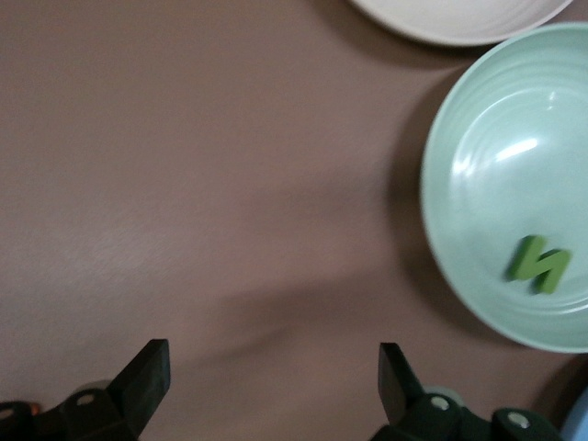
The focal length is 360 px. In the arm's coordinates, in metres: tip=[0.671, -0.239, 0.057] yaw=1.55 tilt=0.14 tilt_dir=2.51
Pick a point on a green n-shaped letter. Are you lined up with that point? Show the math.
Green n-shaped letter: pixel (529, 264)
Going straight down, the gripper lands at: (272, 325)
Error right in the image ~ 0.161 m
Error up in the image ~ 0.036 m
Image right, in the arm's axes = (cos(yaw), sin(yaw)) = (cos(1.55), sin(1.55)) = (0.021, 1.000)
Image up, in the arm's axes = (-sin(yaw), cos(yaw)) = (-1.000, 0.021)
Move = error right * image right + error up * image up = 0.161 * (0.021, 1.000) + 0.036 * (-1.000, 0.021) = (-0.033, 0.162) m
Goal = tip + move = (0.671, -0.239) + (-0.033, 0.162) = (0.638, -0.077) m
Distance to move = sqrt((-0.033)**2 + 0.162**2) = 0.165 m
Lined up (within 0.02 m)? 0.165 >= 0.02, so no
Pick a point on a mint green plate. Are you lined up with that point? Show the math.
Mint green plate: pixel (505, 164)
Going straight down, the gripper lands at: (272, 325)
Error right in the image ~ 0.154 m
Error up in the image ~ 0.100 m
Image right, in the arm's axes = (cos(yaw), sin(yaw)) = (cos(1.55), sin(1.55)) = (0.021, 1.000)
Image up, in the arm's axes = (-sin(yaw), cos(yaw)) = (-1.000, 0.021)
Move = error right * image right + error up * image up = 0.154 * (0.021, 1.000) + 0.100 * (-1.000, 0.021) = (-0.097, 0.156) m
Goal = tip + move = (0.671, -0.239) + (-0.097, 0.156) = (0.574, -0.083) m
Distance to move = sqrt((-0.097)**2 + 0.156**2) = 0.184 m
Lined up (within 0.02 m)? 0.184 >= 0.02, so no
